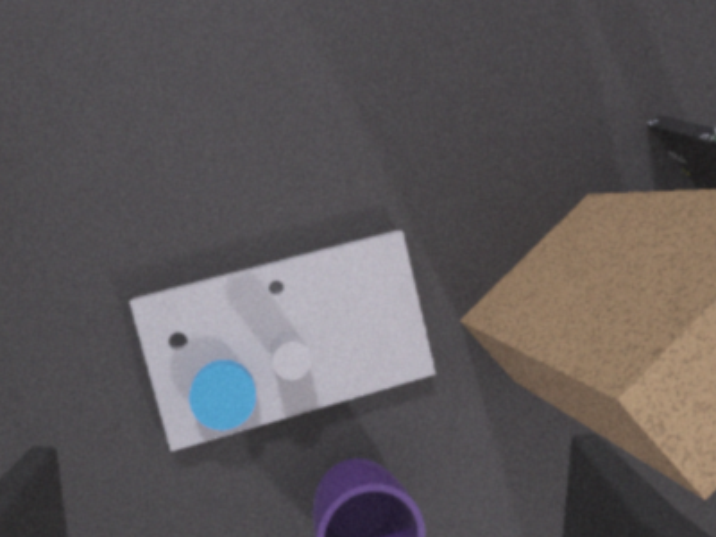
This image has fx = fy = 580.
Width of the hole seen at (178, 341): 0.009 metres
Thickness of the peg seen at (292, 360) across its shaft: 0.018 metres
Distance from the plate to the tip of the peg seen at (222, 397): 0.010 metres
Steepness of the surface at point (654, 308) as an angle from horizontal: 90°
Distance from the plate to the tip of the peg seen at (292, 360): 0.024 metres
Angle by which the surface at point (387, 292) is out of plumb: 90°
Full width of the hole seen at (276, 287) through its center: 0.008 metres
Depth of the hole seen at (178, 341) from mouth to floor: 0.009 metres
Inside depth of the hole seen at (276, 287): 0.005 metres
